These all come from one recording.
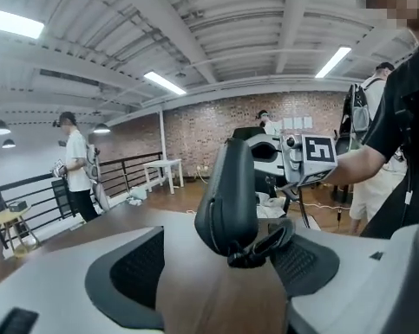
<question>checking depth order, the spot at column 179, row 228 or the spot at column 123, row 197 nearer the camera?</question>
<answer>the spot at column 179, row 228</answer>
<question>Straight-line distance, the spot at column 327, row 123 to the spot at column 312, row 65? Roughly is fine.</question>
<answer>5 ft</answer>
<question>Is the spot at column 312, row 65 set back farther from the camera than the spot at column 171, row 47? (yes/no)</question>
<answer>yes</answer>
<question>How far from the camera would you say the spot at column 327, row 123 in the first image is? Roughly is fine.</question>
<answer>9 ft</answer>
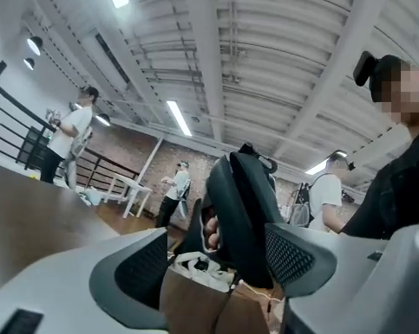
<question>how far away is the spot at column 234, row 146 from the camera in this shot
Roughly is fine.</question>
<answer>11 ft</answer>
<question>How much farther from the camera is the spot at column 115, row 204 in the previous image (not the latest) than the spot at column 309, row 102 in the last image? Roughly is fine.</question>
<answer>3 ft</answer>
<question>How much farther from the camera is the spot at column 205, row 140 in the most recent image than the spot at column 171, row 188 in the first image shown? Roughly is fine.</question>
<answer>2 ft</answer>
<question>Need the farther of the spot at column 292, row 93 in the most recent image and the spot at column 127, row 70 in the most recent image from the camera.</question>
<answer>the spot at column 127, row 70 in the most recent image</answer>
